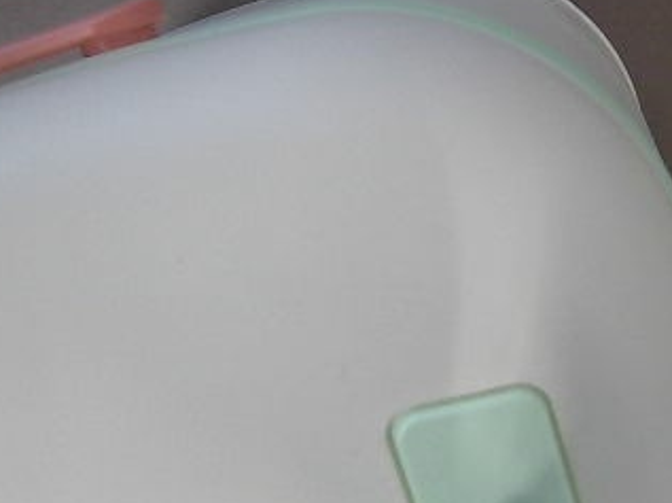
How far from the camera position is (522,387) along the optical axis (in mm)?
143

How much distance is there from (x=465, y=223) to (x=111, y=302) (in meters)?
0.055

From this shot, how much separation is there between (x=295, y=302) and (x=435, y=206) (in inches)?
0.99

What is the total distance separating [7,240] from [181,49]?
3.9cm

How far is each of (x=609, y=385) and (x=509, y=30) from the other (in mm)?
58

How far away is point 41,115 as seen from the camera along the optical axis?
156 mm

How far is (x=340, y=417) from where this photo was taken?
15.0cm

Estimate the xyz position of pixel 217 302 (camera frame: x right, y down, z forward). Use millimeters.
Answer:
(-17, 7, 148)

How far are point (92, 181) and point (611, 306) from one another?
0.259ft

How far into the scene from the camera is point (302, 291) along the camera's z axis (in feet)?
0.475

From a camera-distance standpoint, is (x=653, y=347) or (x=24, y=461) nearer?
(x=653, y=347)

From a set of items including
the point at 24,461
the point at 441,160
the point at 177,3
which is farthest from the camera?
the point at 177,3

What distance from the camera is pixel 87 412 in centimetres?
15.9

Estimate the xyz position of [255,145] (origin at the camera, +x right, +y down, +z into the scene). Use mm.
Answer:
(-11, -15, 143)

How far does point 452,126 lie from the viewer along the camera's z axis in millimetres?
139

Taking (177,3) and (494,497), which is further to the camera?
(177,3)

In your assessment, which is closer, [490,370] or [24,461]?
[490,370]

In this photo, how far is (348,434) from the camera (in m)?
0.151

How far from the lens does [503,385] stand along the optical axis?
144mm

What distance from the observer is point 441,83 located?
0.465ft

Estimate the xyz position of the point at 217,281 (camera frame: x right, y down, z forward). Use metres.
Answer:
(-0.017, 0.004, 0.147)

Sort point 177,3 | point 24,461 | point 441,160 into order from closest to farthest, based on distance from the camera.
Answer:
point 441,160, point 24,461, point 177,3

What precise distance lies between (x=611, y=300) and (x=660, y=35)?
0.176 metres
